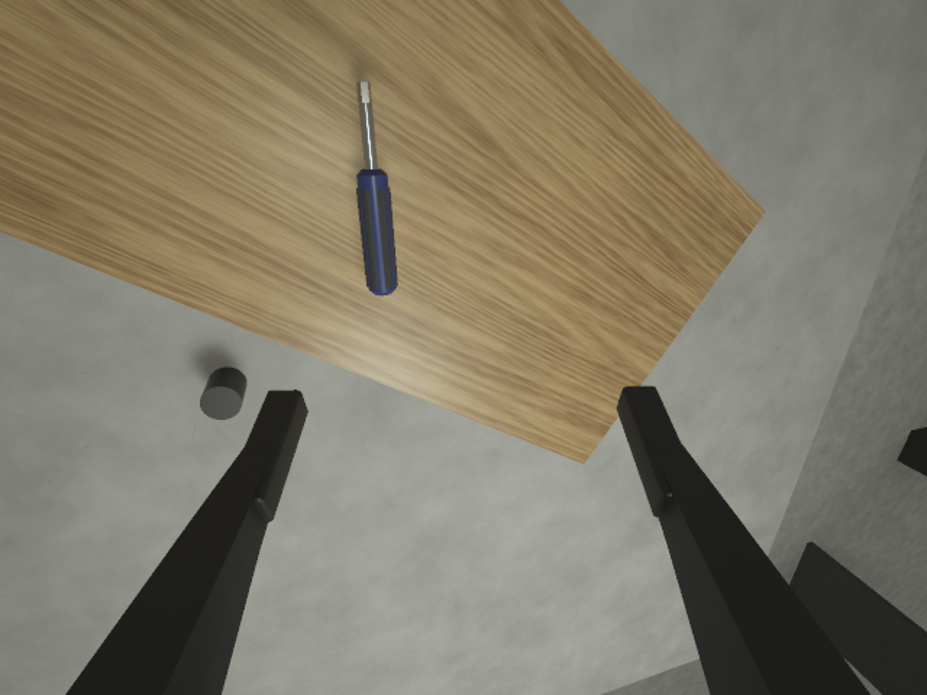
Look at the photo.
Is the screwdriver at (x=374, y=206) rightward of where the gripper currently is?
no
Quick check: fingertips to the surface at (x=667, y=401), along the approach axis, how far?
19.2 centimeters
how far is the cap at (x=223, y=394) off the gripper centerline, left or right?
13.7 centimeters to the left
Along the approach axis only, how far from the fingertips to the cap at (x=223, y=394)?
9.6 centimeters
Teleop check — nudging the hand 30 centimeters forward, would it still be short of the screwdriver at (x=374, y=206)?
no
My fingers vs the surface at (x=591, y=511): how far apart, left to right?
12.6 centimeters to the right
